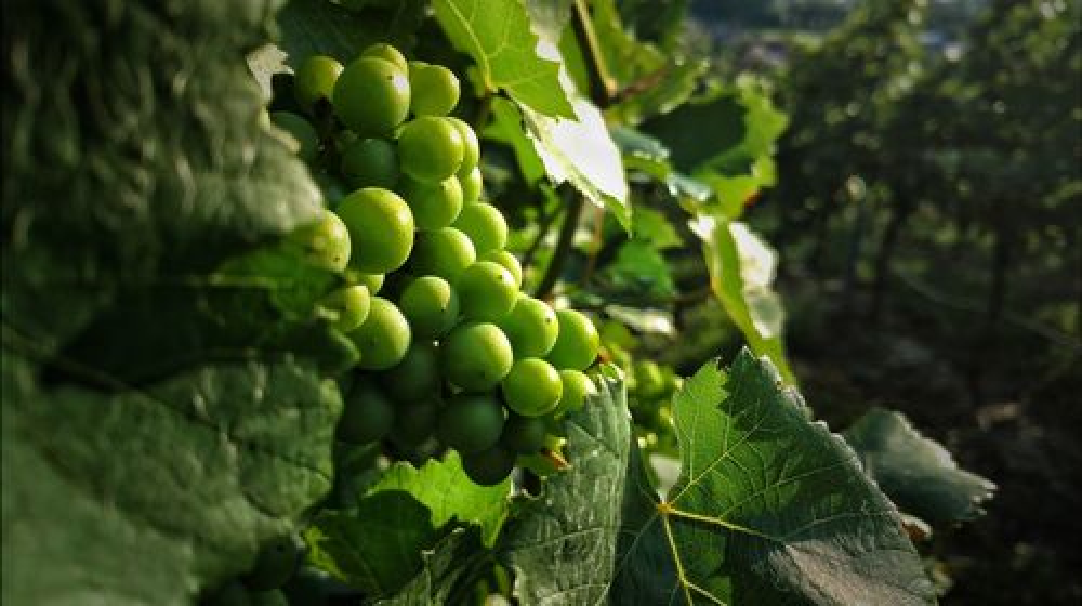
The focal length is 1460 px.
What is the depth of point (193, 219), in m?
0.240
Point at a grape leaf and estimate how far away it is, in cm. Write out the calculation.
Location: (401, 524)
Edges: (312, 563), (507, 481)
Size in pixels = √((507 - 312)² + (563 - 481)²) = 212 px
Real size ≈ 5.2 cm
Distance from the camera = focal length · real size / size in pixels = 1460 · 5.2 / 212 = 35.8 cm
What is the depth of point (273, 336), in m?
0.251
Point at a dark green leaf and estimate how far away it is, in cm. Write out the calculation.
Location: (916, 468)
Edges: (853, 425), (979, 516)
Size in pixels = √((979 - 853)² + (516 - 425)²) = 155 px
Real size ≈ 4.8 cm
Distance from the camera = focal length · real size / size in pixels = 1460 · 4.8 / 155 = 45.2 cm
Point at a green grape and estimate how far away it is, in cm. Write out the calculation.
Location: (377, 228)
Edges: (366, 189), (390, 269)
Size in pixels = √((390 - 366)² + (269 - 189)²) = 84 px
Real size ≈ 1.7 cm
Distance from the camera = focal length · real size / size in pixels = 1460 · 1.7 / 84 = 29.5 cm
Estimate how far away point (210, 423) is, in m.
0.246
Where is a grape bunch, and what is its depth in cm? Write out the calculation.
Location: (427, 269)
Edges: (327, 57), (509, 472)
Size in pixels = √((509 - 327)² + (472 - 57)²) = 453 px
Real size ≈ 9.7 cm
Distance from the camera = focal length · real size / size in pixels = 1460 · 9.7 / 453 = 31.3 cm
